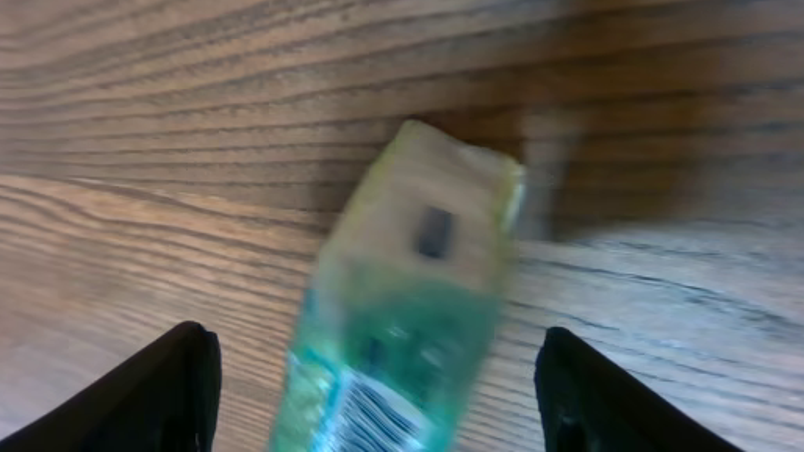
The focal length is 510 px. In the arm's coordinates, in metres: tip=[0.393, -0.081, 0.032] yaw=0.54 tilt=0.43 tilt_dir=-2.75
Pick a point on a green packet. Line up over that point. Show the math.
Green packet: at (401, 304)
Going straight down, the gripper lands at: (366, 351)
Gap right in the image: about 0.006 m
Gap up in the image: about 0.009 m
Image right, in the arm's axes = (cos(yaw), sin(yaw)) = (cos(0.54), sin(0.54)) = (0.858, 0.514)
Image up, in the arm's axes = (-sin(yaw), cos(yaw)) = (-0.514, 0.858)
Move = gap right * image right + gap up * image up = 0.006 * (0.858, 0.514) + 0.009 * (-0.514, 0.858) = (0.001, 0.011) m
New position = tip + move = (0.393, -0.081) + (0.001, 0.011) = (0.394, -0.070) m
Length of the move = sqrt(0.001^2 + 0.011^2) = 0.011 m
Lined up before the move (within 0.02 m)? 0.011 < 0.02, so yes
